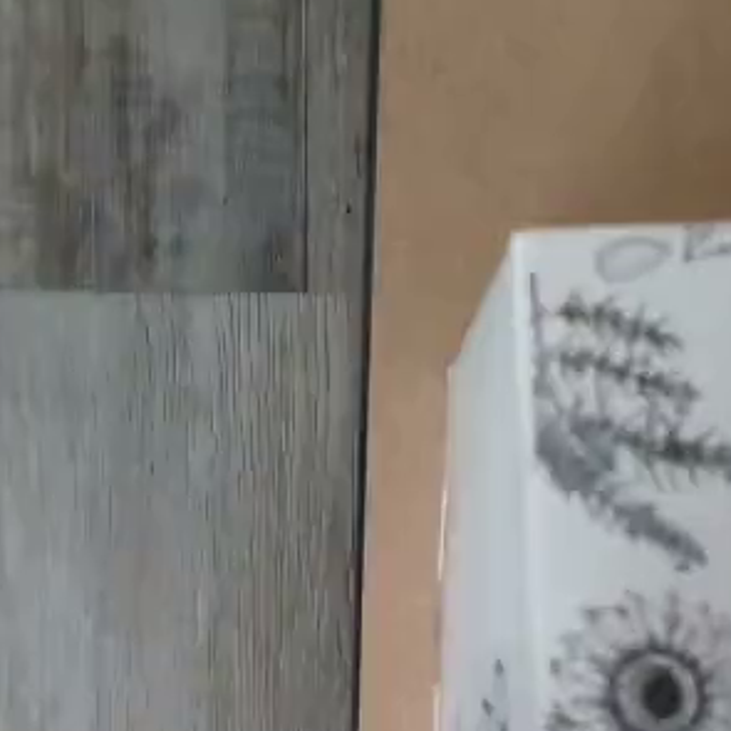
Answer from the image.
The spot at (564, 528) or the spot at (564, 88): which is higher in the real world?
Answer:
The spot at (564, 528)
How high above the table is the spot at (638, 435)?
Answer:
18.2 cm
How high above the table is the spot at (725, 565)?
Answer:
18.4 cm
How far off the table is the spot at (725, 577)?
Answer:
18.4 cm
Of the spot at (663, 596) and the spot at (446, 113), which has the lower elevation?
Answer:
The spot at (446, 113)
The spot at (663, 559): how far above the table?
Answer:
18.3 cm
